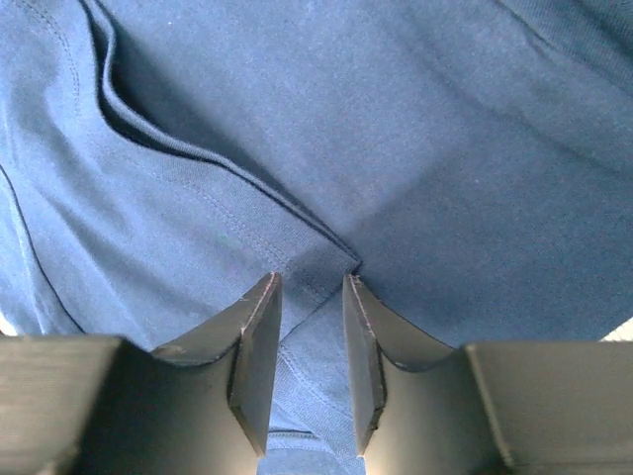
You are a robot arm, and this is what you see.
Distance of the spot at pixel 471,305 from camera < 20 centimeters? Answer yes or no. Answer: Yes
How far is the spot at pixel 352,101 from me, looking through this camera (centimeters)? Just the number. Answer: 12.5
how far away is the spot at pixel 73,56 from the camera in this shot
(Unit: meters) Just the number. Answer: 0.160
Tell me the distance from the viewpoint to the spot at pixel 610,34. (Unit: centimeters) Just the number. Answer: 9.2
